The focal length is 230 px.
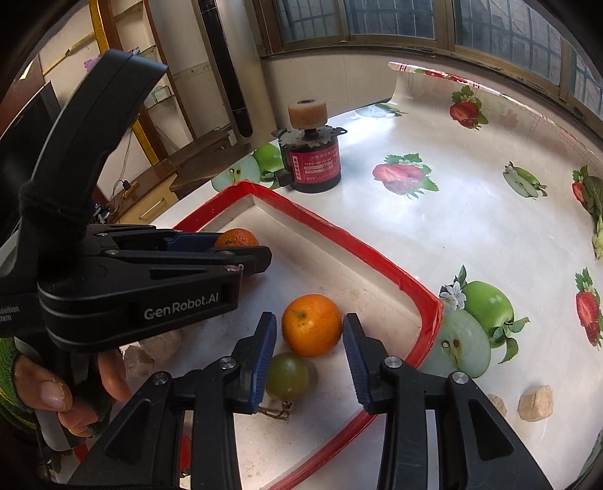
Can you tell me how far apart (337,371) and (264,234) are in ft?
0.421

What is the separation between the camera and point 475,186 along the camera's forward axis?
0.203 metres

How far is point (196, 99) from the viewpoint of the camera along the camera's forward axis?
142.0 cm

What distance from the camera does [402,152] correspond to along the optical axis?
0.838 ft

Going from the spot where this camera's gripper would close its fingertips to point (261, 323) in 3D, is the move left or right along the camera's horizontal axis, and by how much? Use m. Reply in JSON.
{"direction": "left", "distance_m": 0.024}

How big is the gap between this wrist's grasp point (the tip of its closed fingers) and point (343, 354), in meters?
0.030

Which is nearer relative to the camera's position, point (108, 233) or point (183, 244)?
point (108, 233)

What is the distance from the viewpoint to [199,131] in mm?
1605

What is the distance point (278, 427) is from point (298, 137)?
0.232m

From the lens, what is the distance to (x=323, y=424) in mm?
108

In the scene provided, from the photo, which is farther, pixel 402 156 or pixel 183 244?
pixel 402 156

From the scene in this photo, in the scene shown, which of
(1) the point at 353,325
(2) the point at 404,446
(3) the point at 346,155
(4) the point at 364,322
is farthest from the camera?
(3) the point at 346,155

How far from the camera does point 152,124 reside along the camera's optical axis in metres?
1.246

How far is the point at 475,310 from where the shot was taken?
0.428 ft

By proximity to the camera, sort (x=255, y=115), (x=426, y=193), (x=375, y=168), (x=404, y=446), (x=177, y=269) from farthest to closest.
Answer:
(x=255, y=115)
(x=375, y=168)
(x=426, y=193)
(x=177, y=269)
(x=404, y=446)

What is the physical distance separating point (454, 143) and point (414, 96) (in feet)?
0.510

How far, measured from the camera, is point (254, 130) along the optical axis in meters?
1.595

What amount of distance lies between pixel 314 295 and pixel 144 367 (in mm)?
139

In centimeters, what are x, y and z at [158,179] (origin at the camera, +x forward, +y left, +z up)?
(133.1, 106.2, 56.6)

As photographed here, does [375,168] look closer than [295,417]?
No

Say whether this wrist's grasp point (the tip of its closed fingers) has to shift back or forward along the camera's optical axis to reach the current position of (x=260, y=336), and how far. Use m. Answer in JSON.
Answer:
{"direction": "back", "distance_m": 0.030}

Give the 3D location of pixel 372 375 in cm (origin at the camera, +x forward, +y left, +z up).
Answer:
(7.4, -2.4, -4.2)

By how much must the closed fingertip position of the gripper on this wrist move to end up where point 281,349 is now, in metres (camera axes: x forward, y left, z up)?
(0.009, 0.017, -0.020)

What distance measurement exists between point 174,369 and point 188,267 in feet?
0.353

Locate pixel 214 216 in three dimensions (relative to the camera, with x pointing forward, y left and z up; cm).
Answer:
(20.7, 8.9, 4.2)

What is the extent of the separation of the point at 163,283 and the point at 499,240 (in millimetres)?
243

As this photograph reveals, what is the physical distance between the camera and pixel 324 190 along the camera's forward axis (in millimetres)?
229
